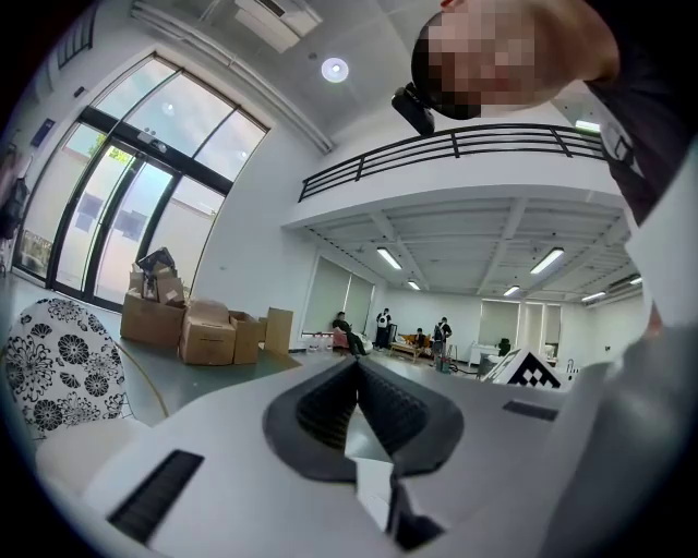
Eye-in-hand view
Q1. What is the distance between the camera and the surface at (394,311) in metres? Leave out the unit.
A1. 7.08

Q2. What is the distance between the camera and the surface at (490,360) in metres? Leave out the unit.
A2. 2.69

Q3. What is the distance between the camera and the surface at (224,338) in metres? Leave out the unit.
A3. 1.54

